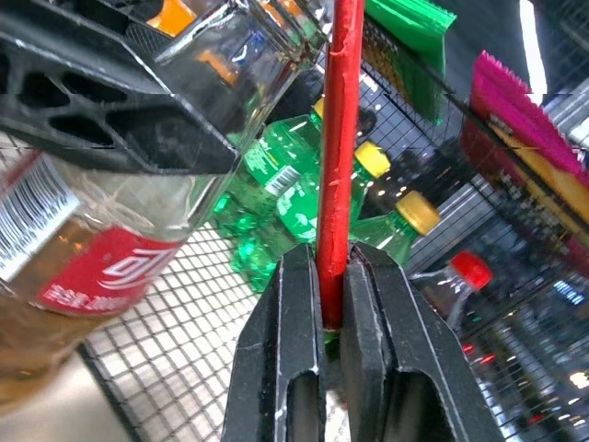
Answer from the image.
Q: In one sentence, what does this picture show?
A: A black gripper holds a thin red rod in front of drink bottles and colourful packets among wire mesh racks.
Q: Report the depth value at the point near (339, 137). Reply in plain English.
A: From where the picture was taken, the point near (339, 137) is about 8.3 centimeters away.
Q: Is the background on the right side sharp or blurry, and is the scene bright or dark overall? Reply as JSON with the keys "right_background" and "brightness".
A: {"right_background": "blurry", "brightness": "bright"}
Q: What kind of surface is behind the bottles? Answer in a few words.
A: A wire mesh grid
